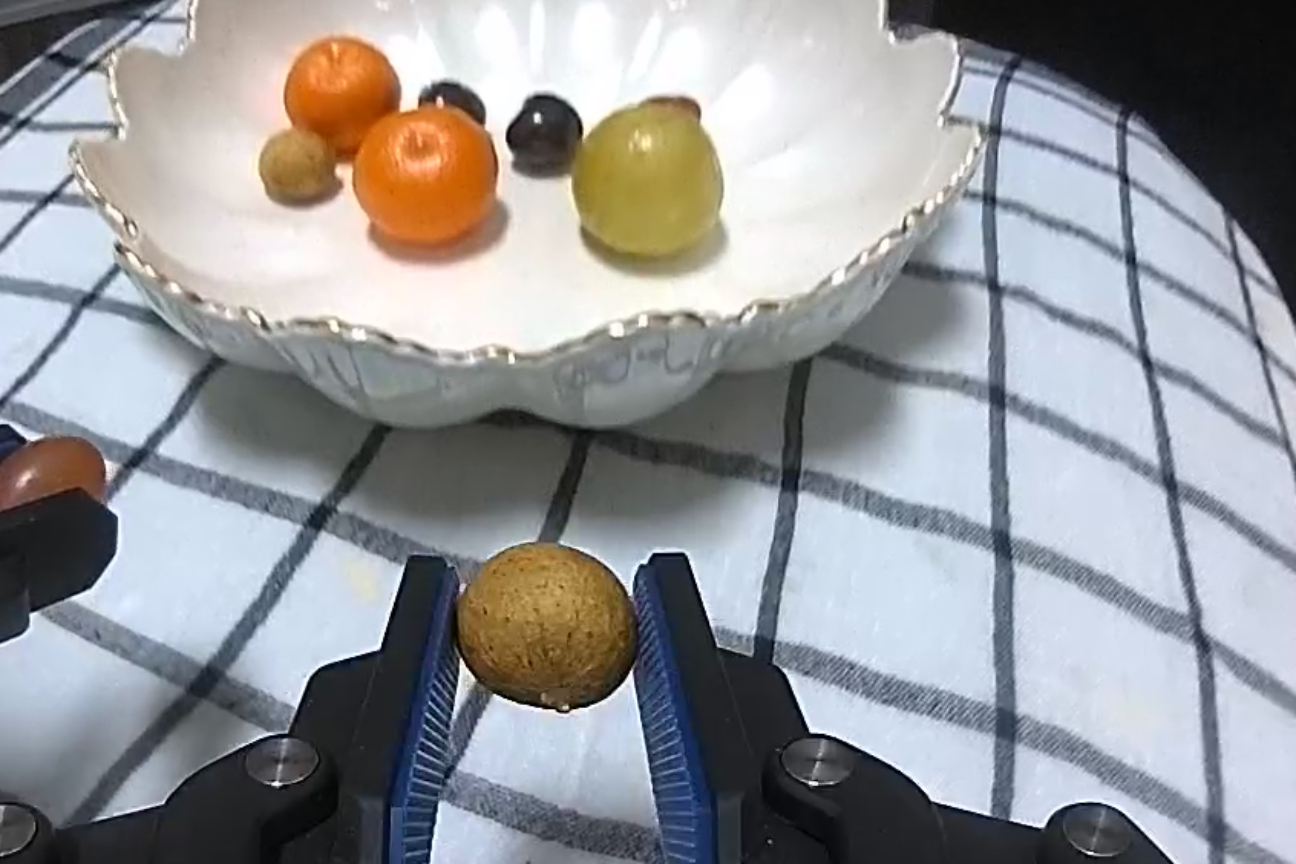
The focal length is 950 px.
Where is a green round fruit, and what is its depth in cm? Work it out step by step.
Position in the image: (645, 175)
Edges: (628, 108), (665, 256)
Apparent size = √((665 − 628)² + (256 − 108)²) = 153 px
Physical size ≈ 4.8 cm
Distance = focal length × physical size ÷ apparent size = 950 × 4.8 ÷ 153 = 29.8 cm
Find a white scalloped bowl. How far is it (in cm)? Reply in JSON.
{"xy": [840, 147], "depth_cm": 32.1}
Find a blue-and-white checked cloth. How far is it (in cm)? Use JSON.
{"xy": [1010, 533], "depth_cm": 22.6}
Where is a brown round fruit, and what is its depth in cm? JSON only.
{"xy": [543, 624], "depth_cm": 10.9}
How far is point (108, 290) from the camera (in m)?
0.309
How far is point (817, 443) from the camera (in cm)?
25.5
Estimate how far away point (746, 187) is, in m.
0.335
